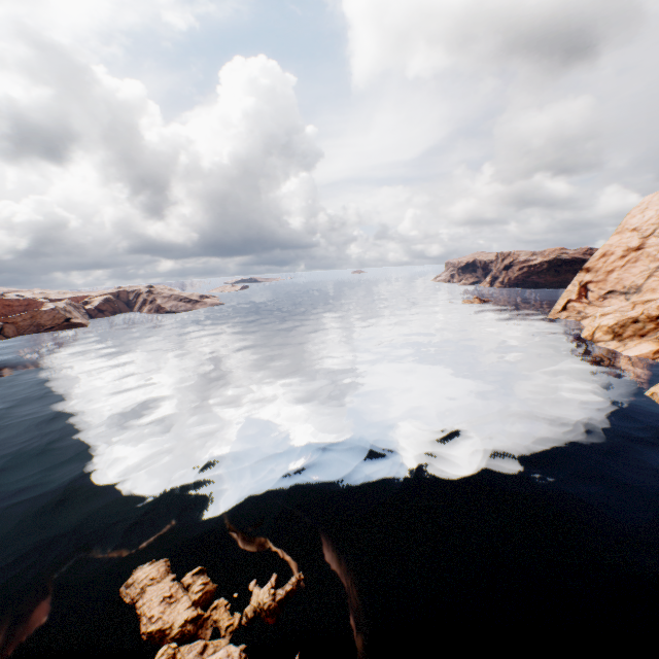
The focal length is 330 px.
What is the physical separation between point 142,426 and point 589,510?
133 feet

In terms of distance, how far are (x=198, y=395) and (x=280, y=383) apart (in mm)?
11126

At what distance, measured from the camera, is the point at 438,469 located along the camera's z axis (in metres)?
26.3

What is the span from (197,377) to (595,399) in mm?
52594

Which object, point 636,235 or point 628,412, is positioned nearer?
point 628,412

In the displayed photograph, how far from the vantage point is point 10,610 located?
1733cm

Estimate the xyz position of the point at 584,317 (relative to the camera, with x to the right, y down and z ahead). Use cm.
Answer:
(5574, -259, 7206)

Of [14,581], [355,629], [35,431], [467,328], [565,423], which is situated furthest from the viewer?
[467,328]

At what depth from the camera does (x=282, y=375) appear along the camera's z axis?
50375mm

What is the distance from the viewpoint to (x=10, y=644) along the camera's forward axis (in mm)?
15719

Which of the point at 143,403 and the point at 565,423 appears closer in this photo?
the point at 565,423

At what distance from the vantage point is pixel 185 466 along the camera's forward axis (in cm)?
2878

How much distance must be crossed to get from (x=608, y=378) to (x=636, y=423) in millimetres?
12664

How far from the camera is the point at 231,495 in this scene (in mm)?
24812

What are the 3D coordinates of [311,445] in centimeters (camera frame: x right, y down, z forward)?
(-169, 1087, 3091)

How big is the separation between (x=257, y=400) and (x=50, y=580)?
24.7m

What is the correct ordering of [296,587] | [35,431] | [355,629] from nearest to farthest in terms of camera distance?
[355,629] < [296,587] < [35,431]

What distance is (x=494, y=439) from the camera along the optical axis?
30.0m

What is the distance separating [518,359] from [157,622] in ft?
170

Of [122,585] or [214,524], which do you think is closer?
[122,585]

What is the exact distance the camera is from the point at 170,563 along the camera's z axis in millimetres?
19391

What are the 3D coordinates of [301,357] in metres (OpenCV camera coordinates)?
(-5.07, 5.07, 58.97)

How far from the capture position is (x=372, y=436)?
104 feet
